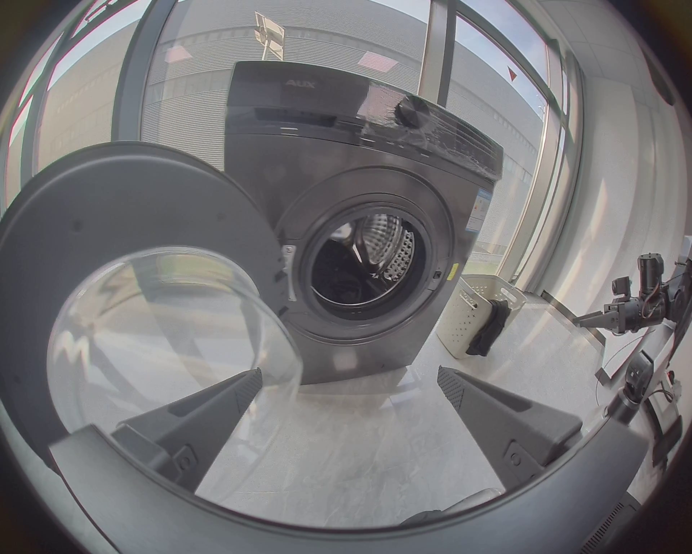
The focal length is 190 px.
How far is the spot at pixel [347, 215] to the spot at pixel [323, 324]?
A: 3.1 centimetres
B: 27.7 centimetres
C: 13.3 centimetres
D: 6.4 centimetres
B
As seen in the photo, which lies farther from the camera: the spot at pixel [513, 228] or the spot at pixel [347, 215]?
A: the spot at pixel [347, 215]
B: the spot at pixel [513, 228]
B
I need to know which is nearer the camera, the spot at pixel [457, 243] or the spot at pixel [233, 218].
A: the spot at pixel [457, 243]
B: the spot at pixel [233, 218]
B
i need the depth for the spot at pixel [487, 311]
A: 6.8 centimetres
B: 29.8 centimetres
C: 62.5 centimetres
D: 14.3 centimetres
C
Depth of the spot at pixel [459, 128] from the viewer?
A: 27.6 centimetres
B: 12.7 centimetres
A
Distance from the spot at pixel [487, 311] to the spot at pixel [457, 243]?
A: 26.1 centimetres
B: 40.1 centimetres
B
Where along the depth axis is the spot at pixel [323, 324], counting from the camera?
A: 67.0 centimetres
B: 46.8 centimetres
B
